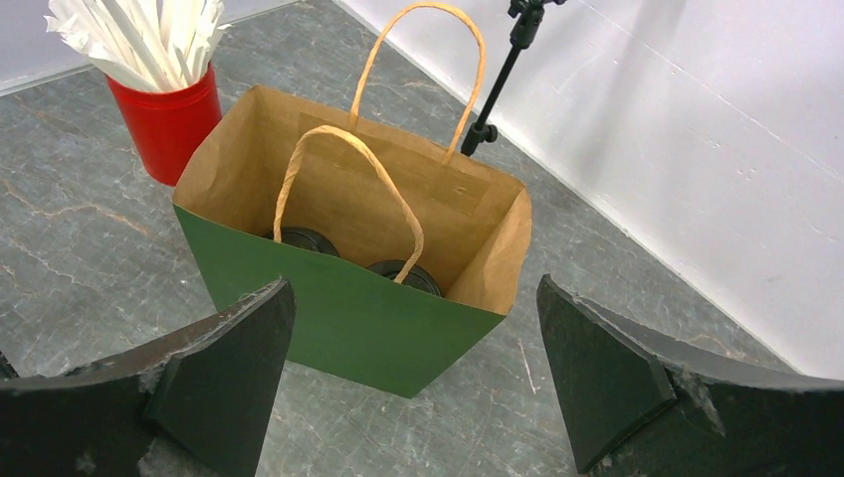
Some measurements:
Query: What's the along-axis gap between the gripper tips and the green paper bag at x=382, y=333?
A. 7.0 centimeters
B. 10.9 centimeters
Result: A.
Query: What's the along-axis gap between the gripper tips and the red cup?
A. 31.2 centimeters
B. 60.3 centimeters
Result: A.
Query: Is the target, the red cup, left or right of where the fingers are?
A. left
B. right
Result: A.
